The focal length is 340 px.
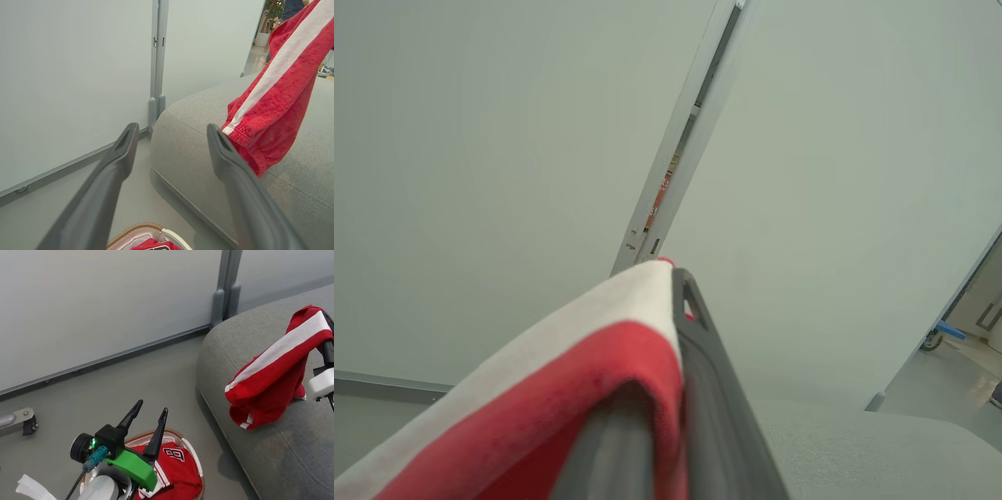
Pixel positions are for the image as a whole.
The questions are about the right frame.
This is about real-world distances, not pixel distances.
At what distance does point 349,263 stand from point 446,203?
19.9 cm

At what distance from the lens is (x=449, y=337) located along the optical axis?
64.4 cm

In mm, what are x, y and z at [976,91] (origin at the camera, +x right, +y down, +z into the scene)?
(700, -362, 786)

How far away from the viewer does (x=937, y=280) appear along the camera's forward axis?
3.190 feet

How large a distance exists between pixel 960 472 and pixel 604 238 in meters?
0.79

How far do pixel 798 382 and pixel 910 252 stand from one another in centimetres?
45.8

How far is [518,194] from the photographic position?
1.961 feet

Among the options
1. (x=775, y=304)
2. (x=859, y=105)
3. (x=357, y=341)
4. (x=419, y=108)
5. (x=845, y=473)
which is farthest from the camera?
(x=775, y=304)

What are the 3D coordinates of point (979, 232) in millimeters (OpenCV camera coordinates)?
(872, -51, 954)

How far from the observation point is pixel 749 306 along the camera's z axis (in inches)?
32.23

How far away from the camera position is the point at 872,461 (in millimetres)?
510

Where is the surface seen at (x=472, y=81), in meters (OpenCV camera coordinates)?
(-0.298, -0.257, 0.523)

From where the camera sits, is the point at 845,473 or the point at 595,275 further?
the point at 595,275

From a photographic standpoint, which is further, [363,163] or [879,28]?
[879,28]

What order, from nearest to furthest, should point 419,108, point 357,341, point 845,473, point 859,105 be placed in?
point 845,473 → point 419,108 → point 357,341 → point 859,105

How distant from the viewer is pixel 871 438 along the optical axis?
57.9cm

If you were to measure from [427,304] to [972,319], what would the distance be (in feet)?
13.36

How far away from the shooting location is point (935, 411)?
1.70 meters

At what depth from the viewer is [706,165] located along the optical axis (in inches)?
26.59

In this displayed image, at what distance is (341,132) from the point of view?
494 mm

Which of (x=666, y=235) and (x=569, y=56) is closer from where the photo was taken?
(x=569, y=56)

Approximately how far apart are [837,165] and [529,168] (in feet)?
2.04

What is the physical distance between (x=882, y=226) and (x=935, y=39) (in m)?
0.40
